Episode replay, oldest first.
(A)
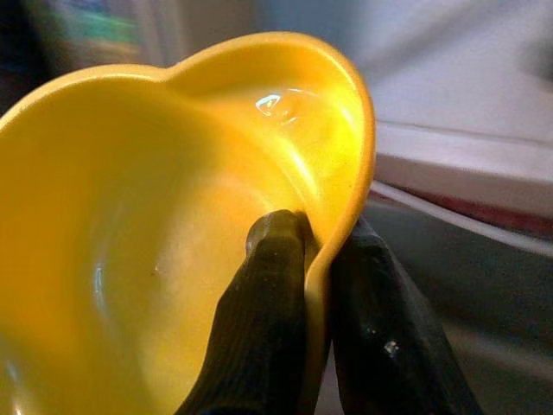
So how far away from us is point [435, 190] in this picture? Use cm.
About 32.6 centimeters.
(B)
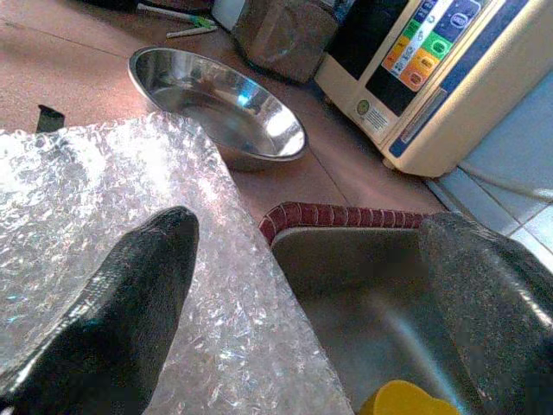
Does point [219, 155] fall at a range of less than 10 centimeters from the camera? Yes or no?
No.
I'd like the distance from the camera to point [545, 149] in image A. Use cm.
About 30.6 centimeters.
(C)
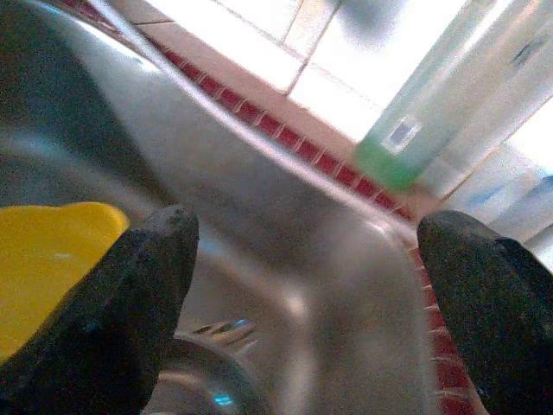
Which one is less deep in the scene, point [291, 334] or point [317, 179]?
Point [317, 179].
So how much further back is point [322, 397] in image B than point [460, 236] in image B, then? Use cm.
About 4.6 centimeters.
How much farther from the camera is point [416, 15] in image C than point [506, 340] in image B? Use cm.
20.9 centimeters.
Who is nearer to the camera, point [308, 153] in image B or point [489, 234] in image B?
Point [489, 234] in image B.
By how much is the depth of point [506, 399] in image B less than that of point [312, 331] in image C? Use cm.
22.4 centimeters.
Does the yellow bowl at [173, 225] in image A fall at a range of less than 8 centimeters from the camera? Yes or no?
No.
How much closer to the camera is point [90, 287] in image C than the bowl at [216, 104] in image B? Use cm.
27.8 centimeters.
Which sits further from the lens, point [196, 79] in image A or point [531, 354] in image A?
Point [531, 354] in image A.
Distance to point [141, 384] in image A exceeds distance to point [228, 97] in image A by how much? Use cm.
About 2.2 centimeters.
